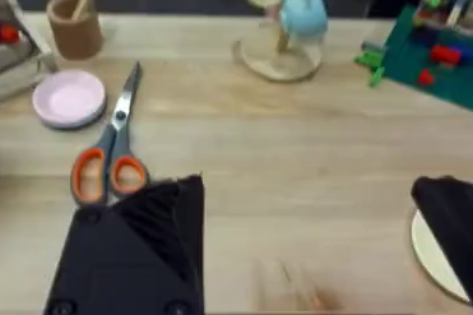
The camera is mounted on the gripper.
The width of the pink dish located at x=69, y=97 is 8 cm.
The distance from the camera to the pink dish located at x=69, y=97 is 53 cm.
